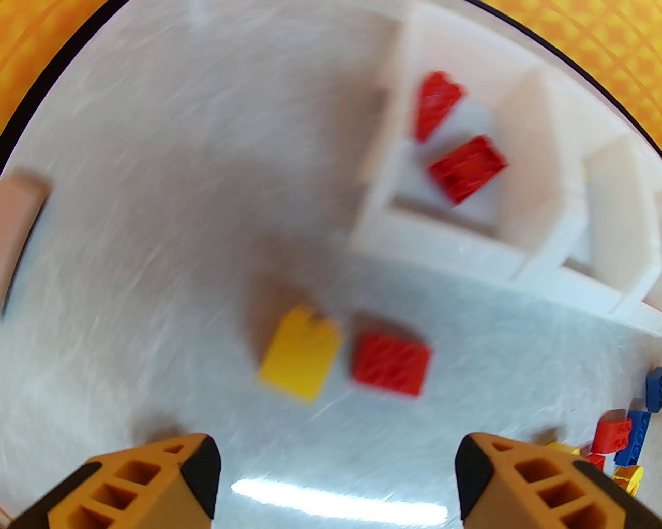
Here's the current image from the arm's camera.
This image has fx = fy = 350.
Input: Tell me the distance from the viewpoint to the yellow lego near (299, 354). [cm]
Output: 17.2 cm
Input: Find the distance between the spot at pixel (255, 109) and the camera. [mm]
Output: 224 mm
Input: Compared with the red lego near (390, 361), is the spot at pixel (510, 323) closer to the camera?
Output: nope
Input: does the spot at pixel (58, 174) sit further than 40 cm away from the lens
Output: nope
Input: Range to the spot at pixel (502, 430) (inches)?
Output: 8.4 in
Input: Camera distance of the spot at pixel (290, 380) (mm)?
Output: 169 mm
